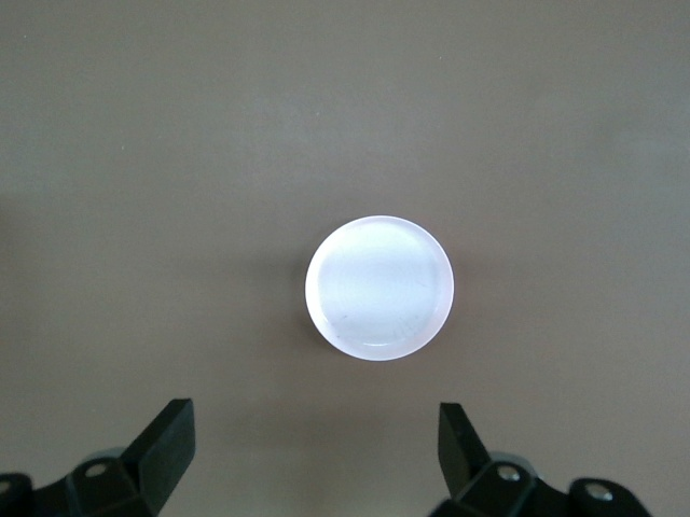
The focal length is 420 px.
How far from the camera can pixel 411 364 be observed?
0.552 metres

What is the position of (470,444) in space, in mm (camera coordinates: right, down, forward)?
(35, 53, 118)

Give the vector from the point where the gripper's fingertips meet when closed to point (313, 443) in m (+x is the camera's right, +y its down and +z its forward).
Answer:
(-0.036, 0.190, 0.403)

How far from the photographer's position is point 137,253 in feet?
1.718

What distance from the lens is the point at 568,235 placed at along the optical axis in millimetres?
527

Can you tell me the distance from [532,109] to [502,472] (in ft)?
1.637

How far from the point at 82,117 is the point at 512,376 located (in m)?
0.634

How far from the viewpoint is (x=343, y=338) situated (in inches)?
21.13

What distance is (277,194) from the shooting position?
1.691 ft

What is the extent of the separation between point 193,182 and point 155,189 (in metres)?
0.048

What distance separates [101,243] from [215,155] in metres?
0.183

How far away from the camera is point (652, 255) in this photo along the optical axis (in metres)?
0.533

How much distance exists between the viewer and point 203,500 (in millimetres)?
578

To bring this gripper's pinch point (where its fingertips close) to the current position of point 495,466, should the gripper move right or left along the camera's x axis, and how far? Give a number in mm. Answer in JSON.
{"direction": "right", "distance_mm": 49}

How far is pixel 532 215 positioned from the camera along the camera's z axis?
52.3 cm

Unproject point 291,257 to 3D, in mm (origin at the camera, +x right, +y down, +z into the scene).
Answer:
(-71, -3, 528)

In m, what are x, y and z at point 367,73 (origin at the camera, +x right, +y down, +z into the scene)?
(0.023, -0.222, 0.494)

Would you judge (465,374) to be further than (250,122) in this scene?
Yes

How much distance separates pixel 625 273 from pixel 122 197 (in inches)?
25.45

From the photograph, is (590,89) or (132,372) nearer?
(590,89)

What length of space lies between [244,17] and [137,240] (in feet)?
0.978

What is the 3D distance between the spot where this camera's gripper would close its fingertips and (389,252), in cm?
37.4

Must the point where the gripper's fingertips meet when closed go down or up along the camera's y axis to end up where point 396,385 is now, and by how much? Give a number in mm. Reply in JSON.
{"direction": "down", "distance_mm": 107}

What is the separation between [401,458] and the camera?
0.572m
